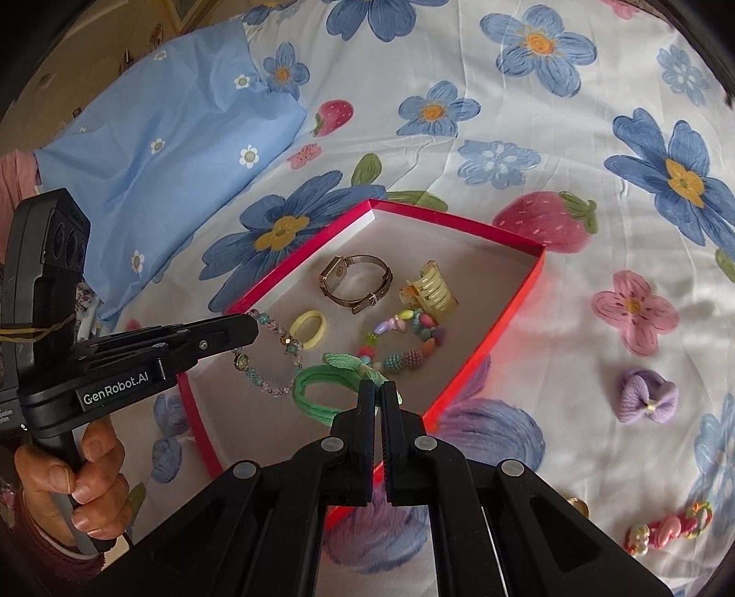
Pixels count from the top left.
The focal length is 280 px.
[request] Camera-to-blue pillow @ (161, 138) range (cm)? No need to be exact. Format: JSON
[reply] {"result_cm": 46}
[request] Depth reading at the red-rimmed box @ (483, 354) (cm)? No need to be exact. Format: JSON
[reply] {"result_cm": 17}
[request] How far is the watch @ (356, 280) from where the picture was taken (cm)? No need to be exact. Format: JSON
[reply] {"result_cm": 27}
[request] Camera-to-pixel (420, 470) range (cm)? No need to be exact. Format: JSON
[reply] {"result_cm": 7}
